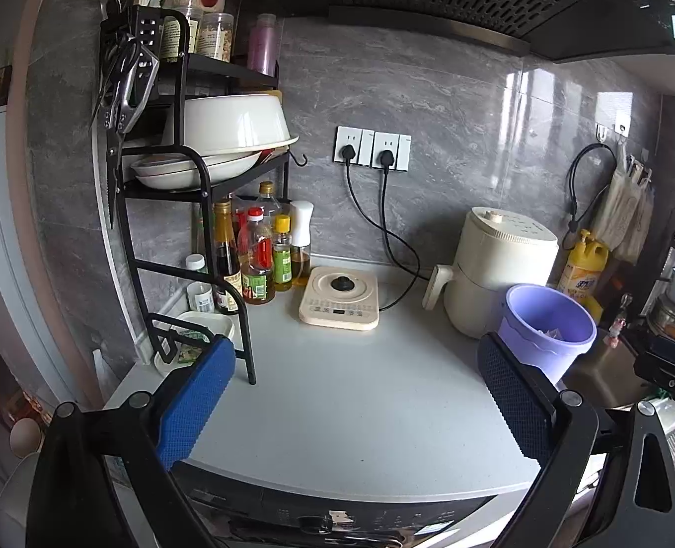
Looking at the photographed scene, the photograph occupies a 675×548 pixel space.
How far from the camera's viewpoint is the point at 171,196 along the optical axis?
0.354 m

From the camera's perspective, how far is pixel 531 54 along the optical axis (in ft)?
1.615

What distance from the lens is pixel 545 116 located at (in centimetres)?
56.6

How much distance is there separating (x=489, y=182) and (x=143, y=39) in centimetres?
76.6

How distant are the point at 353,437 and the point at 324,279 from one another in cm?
42.0

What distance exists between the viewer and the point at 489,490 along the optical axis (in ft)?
1.058

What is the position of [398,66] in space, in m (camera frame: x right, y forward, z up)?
(0.133, 0.568, 0.468)

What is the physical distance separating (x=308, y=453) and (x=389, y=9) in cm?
82.3

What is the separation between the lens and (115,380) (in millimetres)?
516

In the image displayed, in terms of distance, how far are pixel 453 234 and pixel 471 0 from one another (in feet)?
1.867

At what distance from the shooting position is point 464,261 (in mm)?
619

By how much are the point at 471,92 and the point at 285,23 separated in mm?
475

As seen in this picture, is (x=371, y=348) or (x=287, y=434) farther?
(x=371, y=348)

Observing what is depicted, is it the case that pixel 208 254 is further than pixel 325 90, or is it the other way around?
pixel 325 90

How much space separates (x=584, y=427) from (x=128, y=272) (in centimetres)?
54.8

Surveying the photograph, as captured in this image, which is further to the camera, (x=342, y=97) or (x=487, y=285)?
(x=342, y=97)

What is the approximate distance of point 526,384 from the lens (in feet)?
0.244

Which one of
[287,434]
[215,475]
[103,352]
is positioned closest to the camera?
[215,475]

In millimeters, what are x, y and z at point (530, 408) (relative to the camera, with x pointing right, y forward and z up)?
(55, 70, -40)

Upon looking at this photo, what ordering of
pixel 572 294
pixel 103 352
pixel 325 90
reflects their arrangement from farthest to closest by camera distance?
pixel 572 294, pixel 325 90, pixel 103 352

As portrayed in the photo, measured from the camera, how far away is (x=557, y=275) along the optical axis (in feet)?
2.509

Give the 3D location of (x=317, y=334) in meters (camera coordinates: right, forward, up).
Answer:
(-0.042, 0.620, -0.125)

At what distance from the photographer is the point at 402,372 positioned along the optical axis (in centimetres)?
54.3
